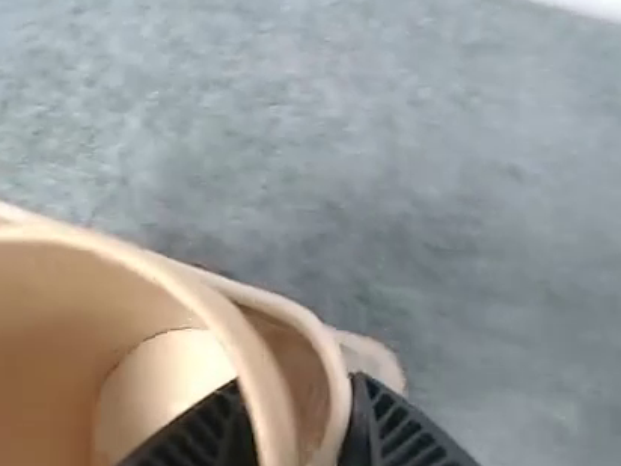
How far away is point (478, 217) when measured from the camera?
319 millimetres

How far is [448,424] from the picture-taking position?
0.29 m

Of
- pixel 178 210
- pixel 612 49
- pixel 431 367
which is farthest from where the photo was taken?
pixel 612 49

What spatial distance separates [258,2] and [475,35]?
112mm

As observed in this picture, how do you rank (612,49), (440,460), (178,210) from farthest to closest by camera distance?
(612,49)
(178,210)
(440,460)

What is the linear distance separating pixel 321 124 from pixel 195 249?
0.284ft

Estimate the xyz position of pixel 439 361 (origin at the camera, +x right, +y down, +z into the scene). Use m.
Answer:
(0.057, 0.057, 0.295)

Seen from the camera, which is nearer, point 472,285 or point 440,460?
point 440,460

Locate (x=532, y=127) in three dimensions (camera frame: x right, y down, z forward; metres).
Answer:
(0.110, -0.052, 0.334)

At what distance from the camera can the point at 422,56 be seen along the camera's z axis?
34.8 cm

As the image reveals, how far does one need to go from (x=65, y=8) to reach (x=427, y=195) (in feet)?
0.67

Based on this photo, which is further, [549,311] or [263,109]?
[263,109]

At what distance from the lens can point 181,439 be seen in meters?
0.11

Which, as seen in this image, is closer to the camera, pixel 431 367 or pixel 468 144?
pixel 431 367

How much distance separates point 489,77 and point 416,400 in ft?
0.54

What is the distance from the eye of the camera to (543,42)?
350 millimetres

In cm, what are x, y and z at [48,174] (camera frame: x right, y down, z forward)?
(-12.1, -2.7, 32.8)

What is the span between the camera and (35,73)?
0.35 meters

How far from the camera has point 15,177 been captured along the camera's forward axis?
32.8cm

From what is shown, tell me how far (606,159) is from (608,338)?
8.9 centimetres

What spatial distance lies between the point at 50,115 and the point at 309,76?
125 mm

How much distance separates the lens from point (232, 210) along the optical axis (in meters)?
0.32

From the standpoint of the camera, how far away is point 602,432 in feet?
0.94
